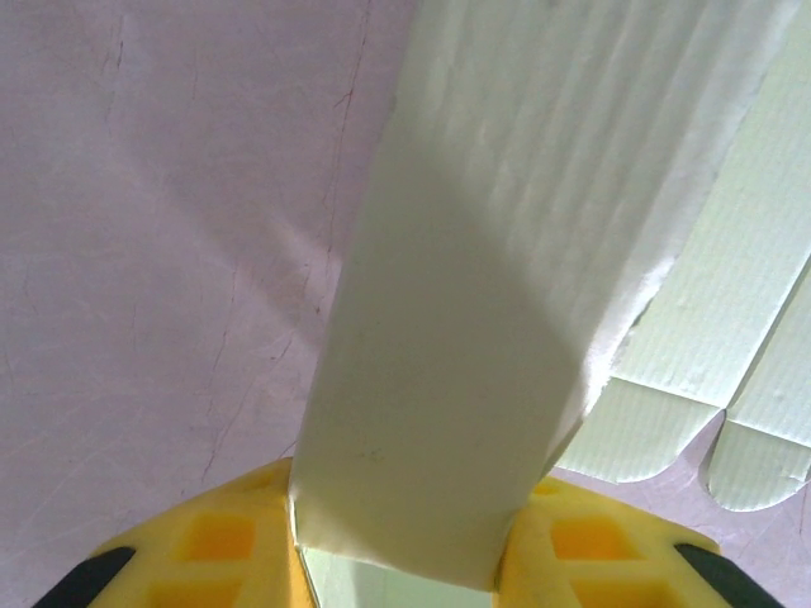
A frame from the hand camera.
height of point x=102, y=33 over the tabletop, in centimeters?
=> 0.0
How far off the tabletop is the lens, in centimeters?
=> 17.8
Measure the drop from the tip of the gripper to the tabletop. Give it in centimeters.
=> 9.2
